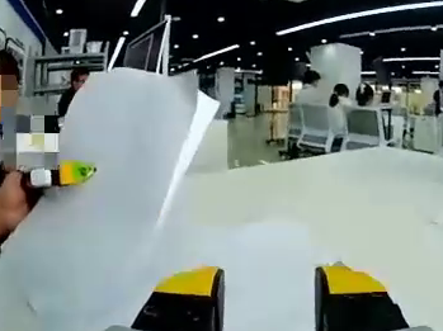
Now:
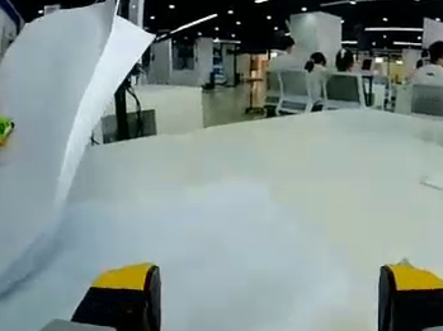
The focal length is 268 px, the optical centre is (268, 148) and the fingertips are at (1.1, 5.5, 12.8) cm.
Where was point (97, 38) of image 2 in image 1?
[182, 111]
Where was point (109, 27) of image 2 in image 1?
[194, 101]
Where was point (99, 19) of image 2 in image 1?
[182, 91]
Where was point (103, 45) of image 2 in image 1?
[190, 119]
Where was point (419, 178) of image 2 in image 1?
[425, 216]
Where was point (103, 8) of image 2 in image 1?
[183, 79]
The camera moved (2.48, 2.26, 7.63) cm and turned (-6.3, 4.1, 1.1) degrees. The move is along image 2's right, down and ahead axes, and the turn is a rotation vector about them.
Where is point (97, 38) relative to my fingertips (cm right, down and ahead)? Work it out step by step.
Match in image 1: (182, 111)
Lens distortion: too large to triangulate
Depth by eye ≈ 14.7 cm
Right of the camera ≈ -12.0 cm
Down from the camera ≈ -7.7 cm
From the fingertips = (right, down, depth) - fingertips = (-12.0, -7.7, 14.7) - (1.1, 5.5, 12.8) = (-13.1, -13.2, 1.9) cm
Between the fingers? no
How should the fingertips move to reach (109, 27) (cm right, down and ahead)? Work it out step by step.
Match in image 1: (194, 101)
Lens distortion: too large to triangulate
Depth by eye ≈ 15.1 cm
Right of the camera ≈ -11.3 cm
Down from the camera ≈ -8.6 cm
From the fingertips = (right, down, depth) - fingertips = (-11.3, -8.6, 15.1) - (1.1, 5.5, 12.8) = (-12.4, -14.1, 2.3) cm
Between the fingers? no
